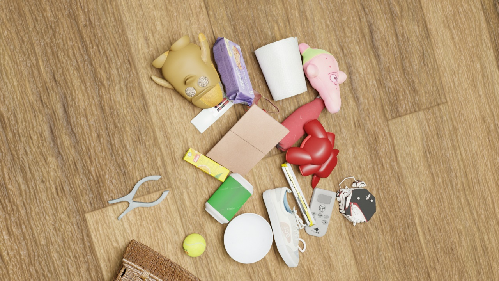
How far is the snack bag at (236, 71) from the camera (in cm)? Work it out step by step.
Edges: (222, 37), (242, 103)
True size ≈ 20.3 cm
Size in pixels = √((242 - 222)² + (103 - 37)²) = 69 px
Focal length ≈ 360 px
Distance = focal length · true size / size in pixels = 360 · 20.3 / 69 = 105.9 cm
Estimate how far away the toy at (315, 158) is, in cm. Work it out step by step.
Edges: (299, 170), (335, 135)
True size ≈ 15.3 cm
Size in pixels = √((335 - 299)² + (170 - 135)²) = 50 px
Distance = focal length · true size / size in pixels = 360 · 15.3 / 50 = 110.2 cm
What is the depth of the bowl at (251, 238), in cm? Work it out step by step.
Edges: (248, 213), (248, 264)
True size ≈ 15.2 cm
Size in pixels = 264 - 213 = 51 px
Distance = focal length · true size / size in pixels = 360 · 15.2 / 51 = 107.3 cm
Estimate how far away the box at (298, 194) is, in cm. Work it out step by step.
Edges: (284, 163), (312, 225)
True size ≈ 21.1 cm
Size in pixels = √((312 - 284)² + (225 - 163)²) = 68 px
Distance = focal length · true size / size in pixels = 360 · 21.1 / 68 = 111.7 cm
